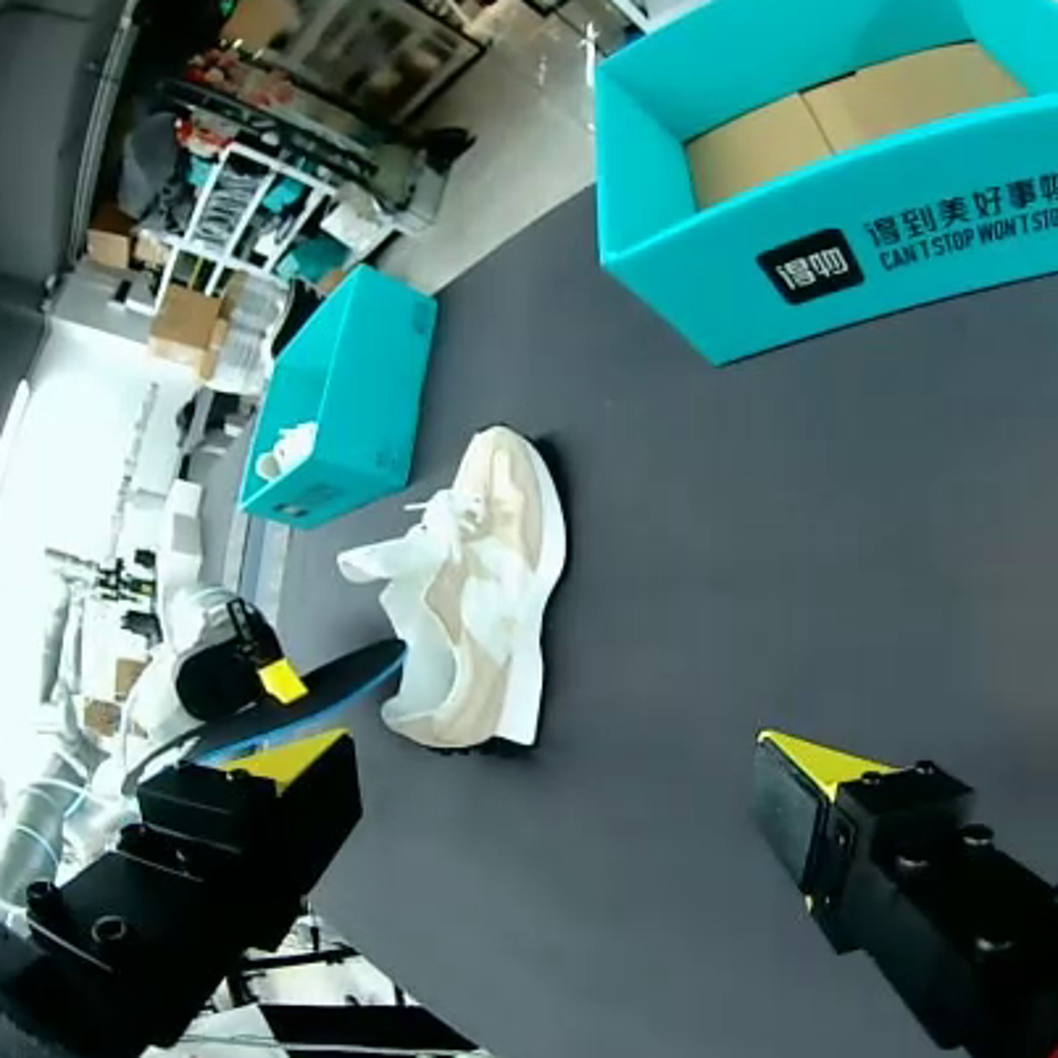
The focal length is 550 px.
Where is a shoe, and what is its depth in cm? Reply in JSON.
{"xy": [472, 575], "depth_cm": 42.2}
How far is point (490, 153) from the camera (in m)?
2.641
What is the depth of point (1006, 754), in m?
0.208
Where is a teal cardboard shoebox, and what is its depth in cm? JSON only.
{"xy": [804, 209], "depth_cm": 23.5}
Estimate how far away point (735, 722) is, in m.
0.332
